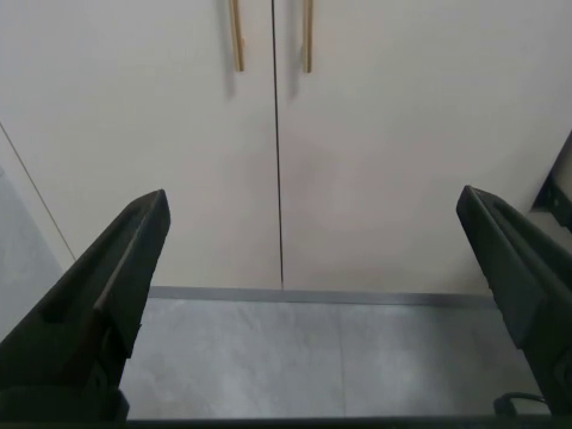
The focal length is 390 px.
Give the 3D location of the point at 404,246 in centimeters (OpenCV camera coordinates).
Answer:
(21.6, 5.8, 70.6)

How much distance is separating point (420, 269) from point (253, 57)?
1.644 ft

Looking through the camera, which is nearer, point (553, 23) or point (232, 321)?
point (553, 23)

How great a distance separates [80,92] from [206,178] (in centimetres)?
20.9

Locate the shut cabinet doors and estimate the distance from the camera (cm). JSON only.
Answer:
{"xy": [385, 142], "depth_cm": 56.4}

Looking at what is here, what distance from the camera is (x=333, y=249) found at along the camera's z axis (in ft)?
2.364

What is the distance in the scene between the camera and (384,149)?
57.3 cm

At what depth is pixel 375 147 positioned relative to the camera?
571 mm

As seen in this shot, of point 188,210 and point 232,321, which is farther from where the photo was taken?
point 232,321

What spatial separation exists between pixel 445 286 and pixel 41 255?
0.777 meters

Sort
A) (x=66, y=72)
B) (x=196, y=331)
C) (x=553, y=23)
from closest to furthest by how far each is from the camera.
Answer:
1. (x=553, y=23)
2. (x=66, y=72)
3. (x=196, y=331)

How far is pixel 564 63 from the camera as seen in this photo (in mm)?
479

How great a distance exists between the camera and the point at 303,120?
547 millimetres

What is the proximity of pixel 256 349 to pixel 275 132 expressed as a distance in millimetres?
491

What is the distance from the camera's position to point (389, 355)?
31.91 inches

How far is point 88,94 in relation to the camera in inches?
20.73

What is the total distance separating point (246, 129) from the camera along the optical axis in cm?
55.8

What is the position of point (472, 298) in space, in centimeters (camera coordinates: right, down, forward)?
(42.2, 19.0, 86.7)
